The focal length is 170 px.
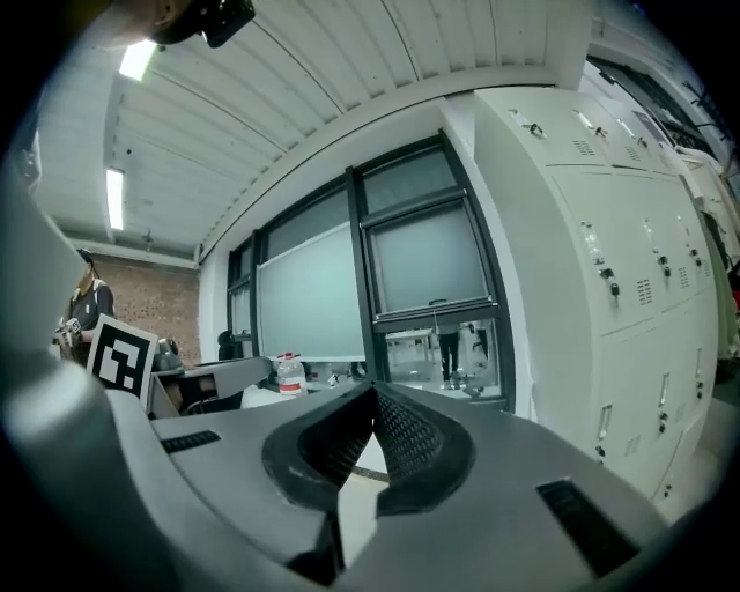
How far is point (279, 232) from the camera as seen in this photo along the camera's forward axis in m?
2.120

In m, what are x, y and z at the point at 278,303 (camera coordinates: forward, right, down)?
(1.905, -1.107, 0.086)

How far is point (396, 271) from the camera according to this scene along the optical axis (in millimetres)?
1331

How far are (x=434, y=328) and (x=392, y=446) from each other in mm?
1223

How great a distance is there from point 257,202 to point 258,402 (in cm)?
228.2

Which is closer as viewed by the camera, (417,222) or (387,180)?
(417,222)

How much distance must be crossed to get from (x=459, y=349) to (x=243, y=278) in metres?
2.843

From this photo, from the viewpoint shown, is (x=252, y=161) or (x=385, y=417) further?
(x=252, y=161)

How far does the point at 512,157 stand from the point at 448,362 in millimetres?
1218

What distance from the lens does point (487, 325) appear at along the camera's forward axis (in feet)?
3.432

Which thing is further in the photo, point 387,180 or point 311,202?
point 311,202

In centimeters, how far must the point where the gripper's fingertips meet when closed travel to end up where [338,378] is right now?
154.1

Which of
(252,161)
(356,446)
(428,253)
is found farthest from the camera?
(252,161)

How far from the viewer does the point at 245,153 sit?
1.309 m

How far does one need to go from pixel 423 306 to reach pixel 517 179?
2.934 feet

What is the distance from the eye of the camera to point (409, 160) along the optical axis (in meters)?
1.422

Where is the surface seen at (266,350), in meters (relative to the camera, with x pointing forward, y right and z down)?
(1.948, -1.328, 0.687)

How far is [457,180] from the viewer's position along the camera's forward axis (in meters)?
1.182

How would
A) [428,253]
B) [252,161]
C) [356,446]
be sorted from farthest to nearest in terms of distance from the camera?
[252,161] → [428,253] → [356,446]

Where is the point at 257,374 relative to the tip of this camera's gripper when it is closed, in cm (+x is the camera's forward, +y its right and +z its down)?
(5.4, -11.8, 3.1)

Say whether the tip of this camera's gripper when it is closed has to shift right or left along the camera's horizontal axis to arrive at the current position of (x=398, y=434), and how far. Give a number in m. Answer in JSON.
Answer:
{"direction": "right", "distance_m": 0.021}

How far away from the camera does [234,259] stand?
258.3 cm

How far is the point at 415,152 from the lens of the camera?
54.98 inches

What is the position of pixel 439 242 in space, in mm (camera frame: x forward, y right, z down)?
(1203, 494, -395)

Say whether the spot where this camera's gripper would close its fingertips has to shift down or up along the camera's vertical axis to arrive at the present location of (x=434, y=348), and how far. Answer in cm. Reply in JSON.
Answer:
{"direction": "down", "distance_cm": 33.0}

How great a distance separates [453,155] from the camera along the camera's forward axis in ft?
3.629

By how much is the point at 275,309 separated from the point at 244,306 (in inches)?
31.67
